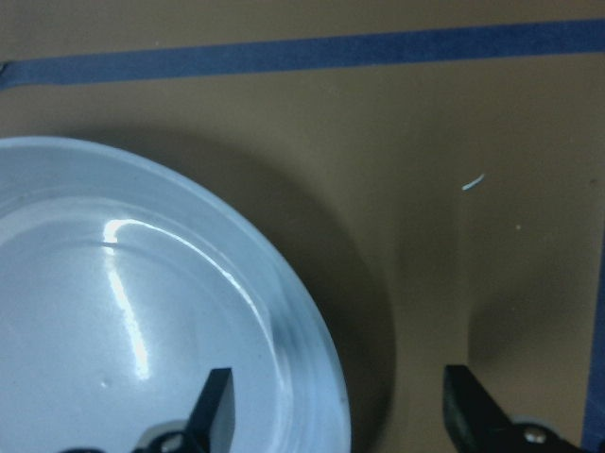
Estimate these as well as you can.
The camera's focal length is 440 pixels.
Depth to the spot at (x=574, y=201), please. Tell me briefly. Maybe 14.4 centimeters.
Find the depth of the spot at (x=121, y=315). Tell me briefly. 17.0 centimeters.
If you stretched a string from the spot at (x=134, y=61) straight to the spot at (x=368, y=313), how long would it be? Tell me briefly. Roughly 12.2 centimeters in a straight line.
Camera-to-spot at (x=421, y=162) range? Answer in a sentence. The depth is 14.8 centimeters.
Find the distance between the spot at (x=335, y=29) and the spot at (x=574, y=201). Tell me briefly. Just about 9.7 centimeters.
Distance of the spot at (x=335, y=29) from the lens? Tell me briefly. About 14.3 centimeters from the camera.
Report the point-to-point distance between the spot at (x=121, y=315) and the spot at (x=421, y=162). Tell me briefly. Roughly 12.5 centimeters.
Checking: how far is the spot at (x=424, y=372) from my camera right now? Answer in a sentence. That's 16.3 centimeters.
